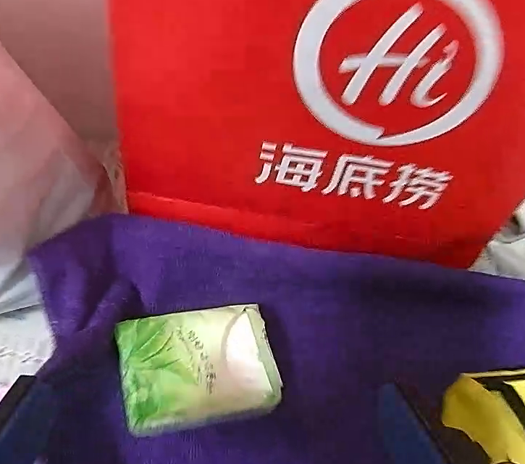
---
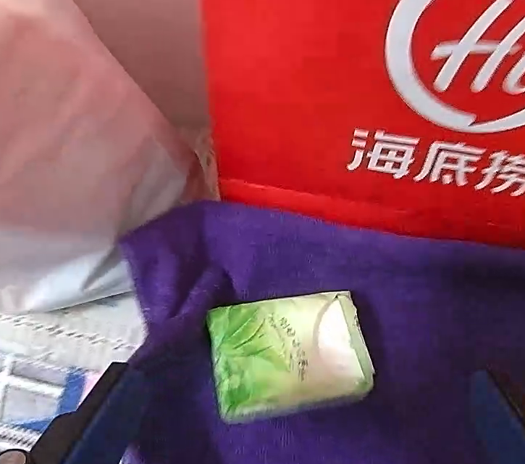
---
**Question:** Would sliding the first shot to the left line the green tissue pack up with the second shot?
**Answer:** no

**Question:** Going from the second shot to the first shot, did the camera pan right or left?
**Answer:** right

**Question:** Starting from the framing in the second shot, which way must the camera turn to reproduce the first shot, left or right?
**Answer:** right

